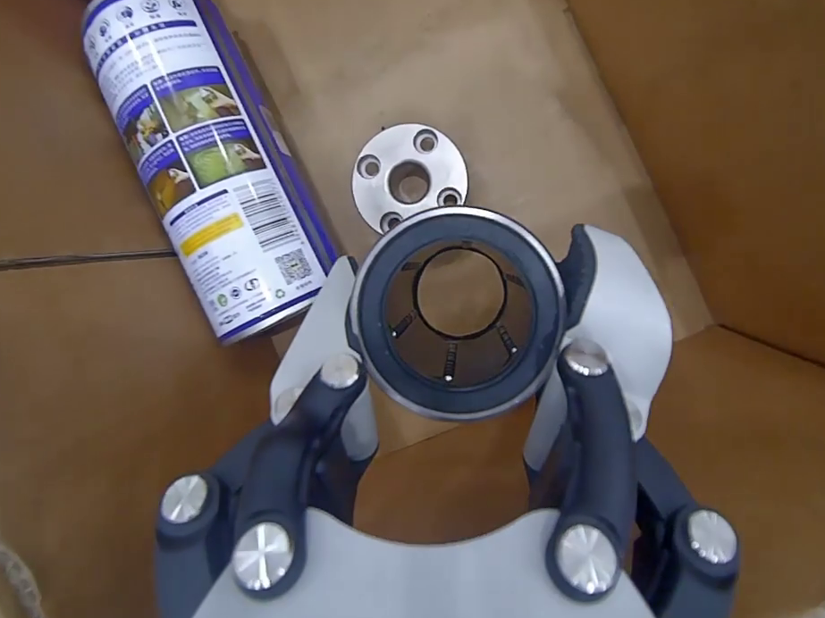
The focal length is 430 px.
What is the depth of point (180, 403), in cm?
16.2
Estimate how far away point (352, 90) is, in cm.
22.2
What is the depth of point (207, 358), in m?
0.19
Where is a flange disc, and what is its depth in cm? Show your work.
Position in the image: (410, 177)
Edges: (352, 193), (460, 152)
Size in pixels = √((460 - 352)² + (193 - 152)²) = 116 px
Physical size ≈ 5.4 cm
Depth = focal length × physical size / size in pixels = 430 × 5.4 / 116 = 20.0 cm
